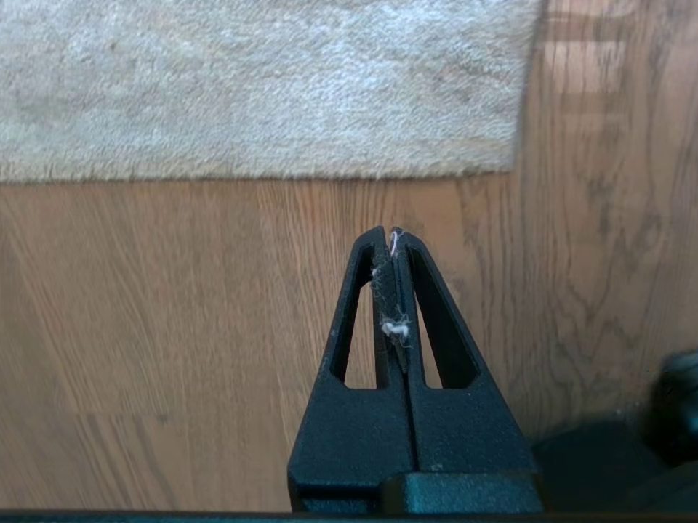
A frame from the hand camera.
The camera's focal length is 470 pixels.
What is the distance between pixel (87, 84) and the floor at (100, 306), measured point to point, in millimetres?
224 mm
In terms of distance to the camera, which is greater: the floor at (100, 306) or pixel (181, 99)?
the floor at (100, 306)
Camera-wise, pixel (214, 396) or pixel (67, 42), which is closer?
pixel (67, 42)
depth from camera for pixel (340, 208)
(Unit: millimetres)
446 mm
How far would I have to move to get from pixel (212, 295) to pixel (67, 42) in a straight line, in millimetres?
254 mm
I need to know: is pixel (105, 139) over 800 mm from the camera? Reply YES or NO.
NO
Estimate the true distance between pixel (214, 396) and pixel (340, 208). (Unit: millimetres)
267 mm
Is pixel (87, 84) nearer the camera than pixel (212, 295), or is it the reverse?
pixel (87, 84)
